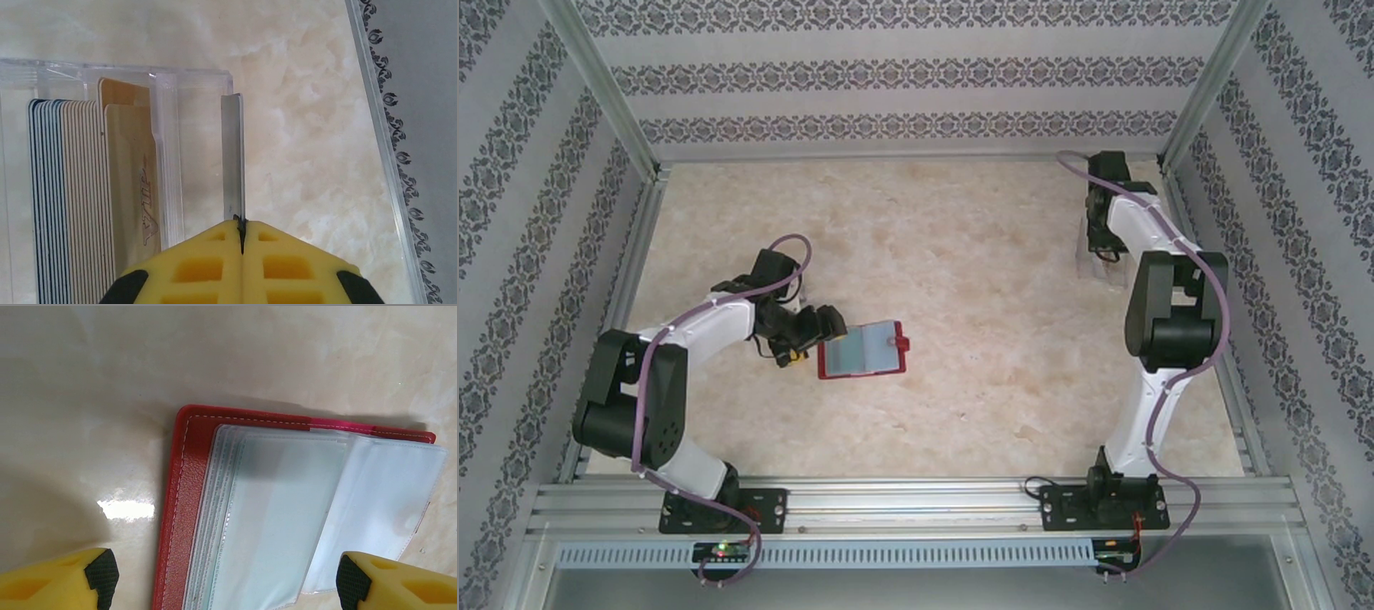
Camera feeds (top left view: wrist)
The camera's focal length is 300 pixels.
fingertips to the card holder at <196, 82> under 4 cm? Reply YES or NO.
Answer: NO
